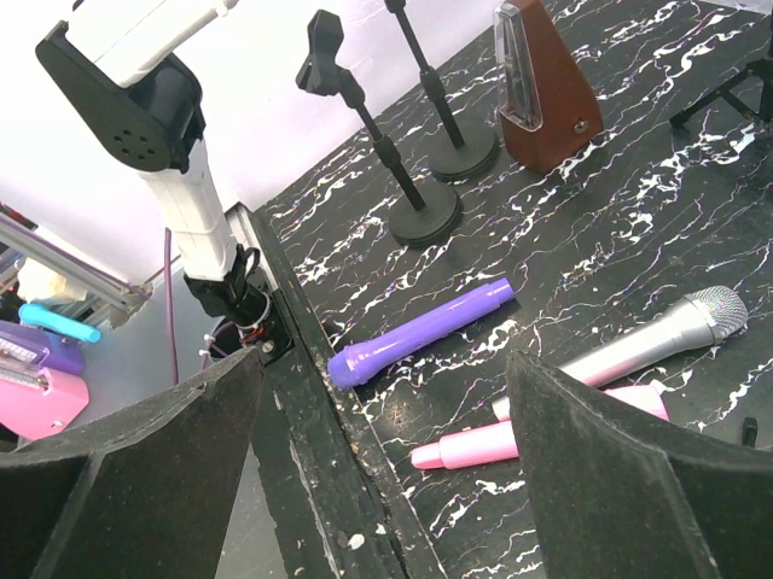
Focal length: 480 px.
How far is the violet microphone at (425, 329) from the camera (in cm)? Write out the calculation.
True size ≈ 23.1 cm
Edges: (331, 377), (511, 287)
Size in the image = sqrt((511 - 331)^2 + (377 - 287)^2) = 201 px
Distance from the camera = focal length * true size / size in the image = 480 * 23.1 / 201 = 55.2 cm
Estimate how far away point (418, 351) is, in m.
0.568
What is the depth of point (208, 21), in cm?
34.2
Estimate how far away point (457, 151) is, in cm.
70.7
